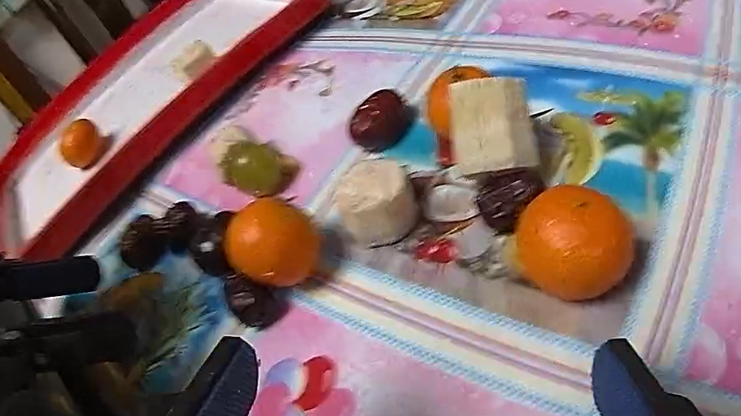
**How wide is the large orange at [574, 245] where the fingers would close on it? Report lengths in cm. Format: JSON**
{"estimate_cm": 3.7}

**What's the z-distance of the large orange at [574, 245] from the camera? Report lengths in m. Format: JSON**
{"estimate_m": 0.140}

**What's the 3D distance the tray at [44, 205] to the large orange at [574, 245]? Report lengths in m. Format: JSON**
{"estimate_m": 0.385}

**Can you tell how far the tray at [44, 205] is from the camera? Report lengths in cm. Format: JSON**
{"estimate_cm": 31.4}

